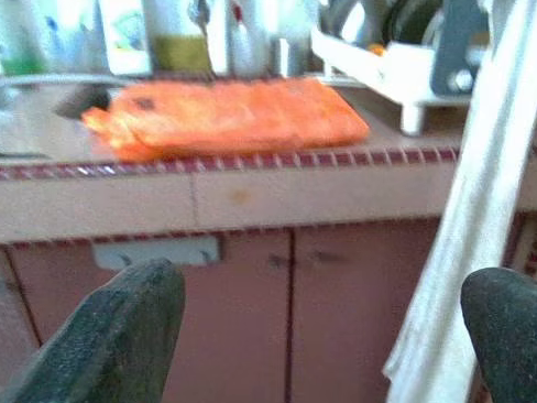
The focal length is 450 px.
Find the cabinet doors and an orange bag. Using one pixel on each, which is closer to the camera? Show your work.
Cabinet doors: at (264, 359), depth ≈ 66.5 cm
Orange bag: at (225, 116), depth ≈ 43.7 cm
Comparison: 43.7 < 66.5
Closer: orange bag
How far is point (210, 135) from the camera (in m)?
0.432
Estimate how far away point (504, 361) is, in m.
0.083
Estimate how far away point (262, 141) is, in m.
0.446
